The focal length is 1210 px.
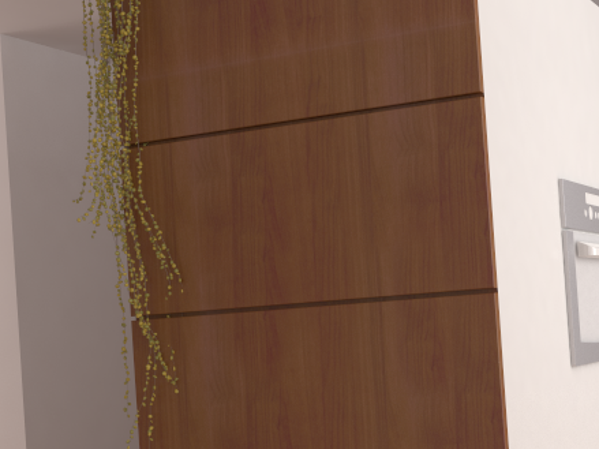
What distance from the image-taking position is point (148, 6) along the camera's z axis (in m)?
2.87

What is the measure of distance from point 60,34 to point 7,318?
1.25 metres

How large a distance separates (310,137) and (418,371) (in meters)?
0.56

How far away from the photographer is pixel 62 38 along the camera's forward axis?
5496mm

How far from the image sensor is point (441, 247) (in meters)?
2.49

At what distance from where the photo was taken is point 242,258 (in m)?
2.72

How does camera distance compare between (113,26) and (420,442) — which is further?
(113,26)

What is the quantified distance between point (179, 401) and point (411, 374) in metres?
0.58

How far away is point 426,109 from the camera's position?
99.1 inches

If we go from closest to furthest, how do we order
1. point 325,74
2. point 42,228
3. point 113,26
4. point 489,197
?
1. point 489,197
2. point 325,74
3. point 113,26
4. point 42,228

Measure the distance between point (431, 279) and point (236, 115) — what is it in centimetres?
60

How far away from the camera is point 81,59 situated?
5820 mm

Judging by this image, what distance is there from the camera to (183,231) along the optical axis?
9.17ft

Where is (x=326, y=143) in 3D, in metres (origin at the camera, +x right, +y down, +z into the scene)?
(0.06, -0.17, 2.63)

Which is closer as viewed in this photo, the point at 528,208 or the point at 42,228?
the point at 528,208

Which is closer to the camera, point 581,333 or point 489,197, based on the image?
point 489,197

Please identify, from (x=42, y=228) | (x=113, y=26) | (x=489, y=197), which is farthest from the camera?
(x=42, y=228)

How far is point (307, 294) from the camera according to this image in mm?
2633

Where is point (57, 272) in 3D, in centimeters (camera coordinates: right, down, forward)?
(-107, 22, 551)

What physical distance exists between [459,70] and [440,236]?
1.12ft

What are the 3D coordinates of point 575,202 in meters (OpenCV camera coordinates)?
(0.68, -0.06, 2.97)

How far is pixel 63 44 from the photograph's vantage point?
18.4 feet

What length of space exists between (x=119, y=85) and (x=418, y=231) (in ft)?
2.75
